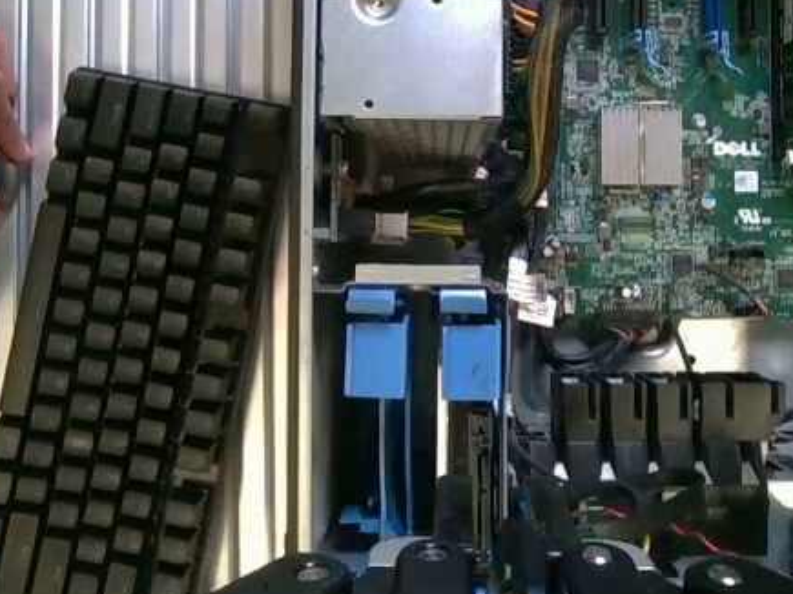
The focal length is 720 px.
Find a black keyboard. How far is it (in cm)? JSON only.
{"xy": [133, 332], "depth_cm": 38.2}
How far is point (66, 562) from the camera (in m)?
0.379
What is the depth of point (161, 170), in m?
0.387
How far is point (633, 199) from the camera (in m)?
0.398
